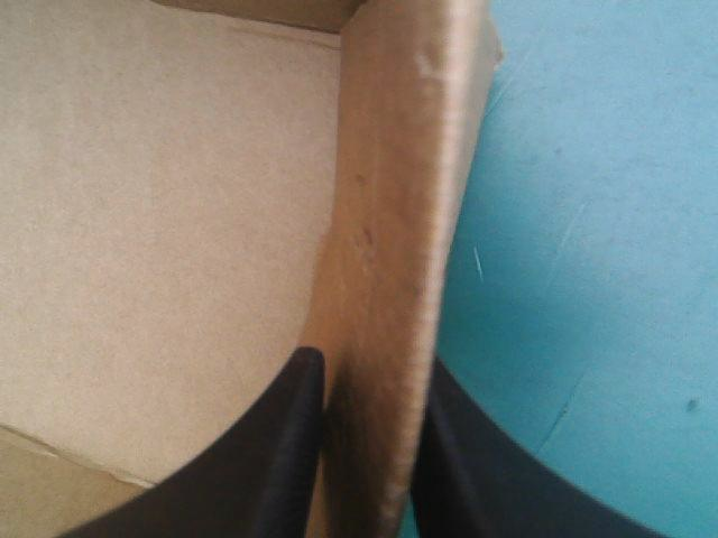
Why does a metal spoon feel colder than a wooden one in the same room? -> Metal conducts heat away from your hand faster than wood does.
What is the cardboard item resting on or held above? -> A scuffed blue surface.
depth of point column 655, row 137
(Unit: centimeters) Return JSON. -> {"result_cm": 16.8}
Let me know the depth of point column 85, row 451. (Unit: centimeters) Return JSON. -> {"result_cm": 21.1}
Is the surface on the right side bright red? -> No, it's blue.
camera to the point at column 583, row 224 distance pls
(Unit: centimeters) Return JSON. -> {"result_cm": 17.4}
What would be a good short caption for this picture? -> Close-up of cardboard against blue
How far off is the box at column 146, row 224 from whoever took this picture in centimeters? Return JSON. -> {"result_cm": 19.6}
